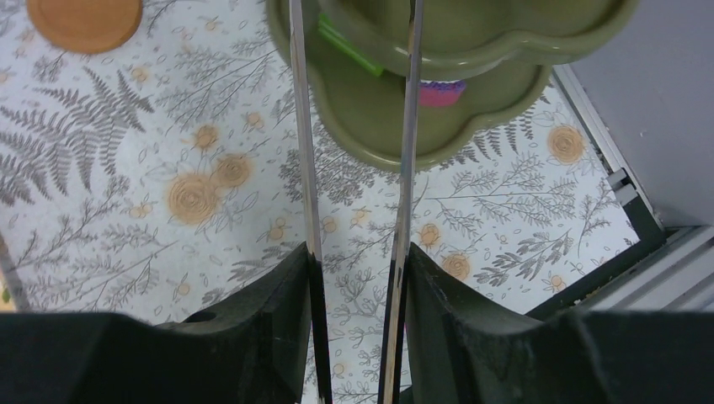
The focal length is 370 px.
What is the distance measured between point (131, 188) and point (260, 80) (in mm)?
147

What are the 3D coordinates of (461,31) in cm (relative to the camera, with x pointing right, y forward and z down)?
(5.8, 20.8, -10.1)

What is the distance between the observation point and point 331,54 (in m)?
0.340

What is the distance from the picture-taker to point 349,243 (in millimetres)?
328

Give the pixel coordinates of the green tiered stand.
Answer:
(396, 126)

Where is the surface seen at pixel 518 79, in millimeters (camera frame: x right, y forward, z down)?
(156, 357, -125)

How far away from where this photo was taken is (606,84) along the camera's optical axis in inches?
16.13

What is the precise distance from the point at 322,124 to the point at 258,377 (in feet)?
0.962

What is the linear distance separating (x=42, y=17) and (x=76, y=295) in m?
0.241

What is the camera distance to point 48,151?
30.3 centimetres

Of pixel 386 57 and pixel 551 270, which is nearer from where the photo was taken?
pixel 386 57

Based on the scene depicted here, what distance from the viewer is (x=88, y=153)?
0.307m

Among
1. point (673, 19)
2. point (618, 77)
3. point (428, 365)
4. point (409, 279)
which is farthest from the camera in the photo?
point (618, 77)

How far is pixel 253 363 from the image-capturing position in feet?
0.204

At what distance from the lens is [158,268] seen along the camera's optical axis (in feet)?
0.996

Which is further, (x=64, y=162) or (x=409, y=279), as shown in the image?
(x=64, y=162)

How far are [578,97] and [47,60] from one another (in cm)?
52.5

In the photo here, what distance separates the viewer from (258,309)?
8.1 cm
